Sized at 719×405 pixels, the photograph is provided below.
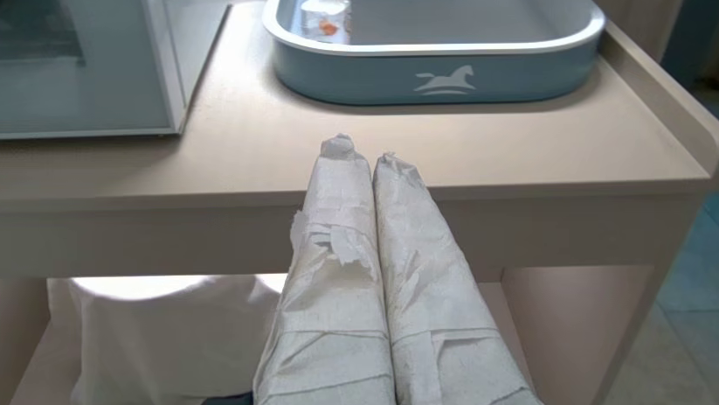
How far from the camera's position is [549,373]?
823mm

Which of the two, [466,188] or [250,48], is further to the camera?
[250,48]

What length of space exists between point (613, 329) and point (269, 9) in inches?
19.72

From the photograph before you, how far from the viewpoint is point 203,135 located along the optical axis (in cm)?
51.8

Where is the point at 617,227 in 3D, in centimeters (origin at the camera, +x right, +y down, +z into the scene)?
(22.1, 2.2, 50.8)

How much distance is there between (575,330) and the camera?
727 millimetres

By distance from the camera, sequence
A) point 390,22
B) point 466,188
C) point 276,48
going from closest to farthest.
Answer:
point 466,188, point 276,48, point 390,22

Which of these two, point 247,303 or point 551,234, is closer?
point 551,234

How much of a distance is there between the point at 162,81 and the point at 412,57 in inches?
8.76

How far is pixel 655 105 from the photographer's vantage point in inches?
21.22

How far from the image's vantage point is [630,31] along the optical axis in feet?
3.64

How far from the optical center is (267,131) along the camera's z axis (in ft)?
1.71

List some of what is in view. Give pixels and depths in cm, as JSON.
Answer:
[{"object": "tray", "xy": [441, 75], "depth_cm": 54.2}, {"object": "cup", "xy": [327, 17], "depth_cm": 57.9}]

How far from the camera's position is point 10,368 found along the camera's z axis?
32.91 inches

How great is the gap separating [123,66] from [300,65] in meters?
0.17

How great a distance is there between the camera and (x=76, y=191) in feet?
1.49

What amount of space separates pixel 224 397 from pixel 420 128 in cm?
50.0

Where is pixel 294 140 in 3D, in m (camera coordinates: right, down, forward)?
(-0.058, -0.055, 0.512)
